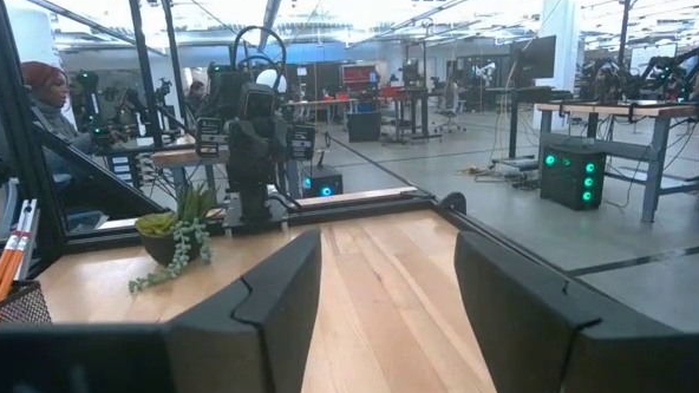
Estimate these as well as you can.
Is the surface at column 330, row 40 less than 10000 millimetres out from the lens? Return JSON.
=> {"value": true}
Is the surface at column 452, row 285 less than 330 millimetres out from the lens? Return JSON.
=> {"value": false}
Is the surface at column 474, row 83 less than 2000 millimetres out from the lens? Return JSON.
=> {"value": false}
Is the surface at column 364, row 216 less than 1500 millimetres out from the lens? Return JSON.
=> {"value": true}
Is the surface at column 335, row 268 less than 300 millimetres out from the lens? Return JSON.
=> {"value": false}
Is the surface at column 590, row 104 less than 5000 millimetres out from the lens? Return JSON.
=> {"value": true}
